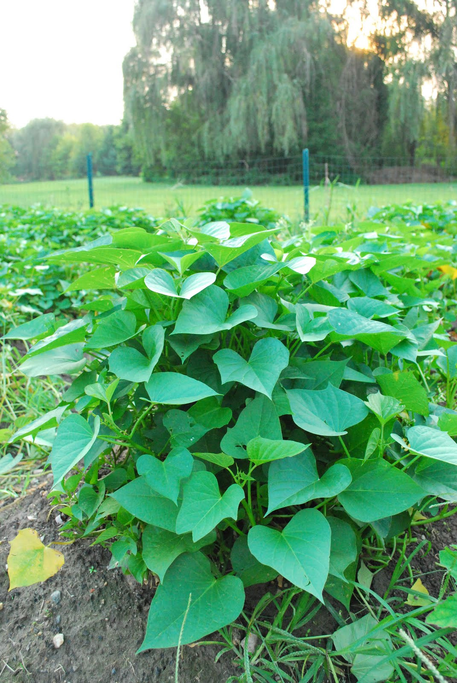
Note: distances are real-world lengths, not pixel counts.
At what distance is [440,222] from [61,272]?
2.66 m

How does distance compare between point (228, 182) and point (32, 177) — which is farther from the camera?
point (32, 177)

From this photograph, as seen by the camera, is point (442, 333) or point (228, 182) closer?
point (442, 333)

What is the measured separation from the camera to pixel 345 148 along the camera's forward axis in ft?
66.9

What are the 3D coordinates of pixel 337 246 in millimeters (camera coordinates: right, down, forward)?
(362, -316, 1537)

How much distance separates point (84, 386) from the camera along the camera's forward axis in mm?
962

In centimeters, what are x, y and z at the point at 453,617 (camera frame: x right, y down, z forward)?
(32, 40, 67)

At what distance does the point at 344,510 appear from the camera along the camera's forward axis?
0.95 m

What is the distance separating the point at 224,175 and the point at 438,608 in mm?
16915

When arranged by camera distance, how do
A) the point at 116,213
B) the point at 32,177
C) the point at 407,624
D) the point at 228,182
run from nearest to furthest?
the point at 407,624 → the point at 116,213 → the point at 228,182 → the point at 32,177

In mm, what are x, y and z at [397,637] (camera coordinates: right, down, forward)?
(295, 516, 808)

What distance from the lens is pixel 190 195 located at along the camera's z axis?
11.4m

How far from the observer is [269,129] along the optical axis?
1614 centimetres

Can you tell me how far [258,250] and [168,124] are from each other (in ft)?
70.4

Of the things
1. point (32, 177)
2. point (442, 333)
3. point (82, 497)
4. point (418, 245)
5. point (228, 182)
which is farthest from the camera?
point (32, 177)

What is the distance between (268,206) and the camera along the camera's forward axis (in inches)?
319

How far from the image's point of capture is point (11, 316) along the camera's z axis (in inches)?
94.3

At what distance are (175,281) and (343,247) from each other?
0.75m

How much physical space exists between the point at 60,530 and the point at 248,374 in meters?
0.67

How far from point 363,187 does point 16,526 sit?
518 inches

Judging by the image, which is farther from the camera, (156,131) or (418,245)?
(156,131)

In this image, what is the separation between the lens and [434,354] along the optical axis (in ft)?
3.83

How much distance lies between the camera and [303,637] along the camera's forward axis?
0.84 m
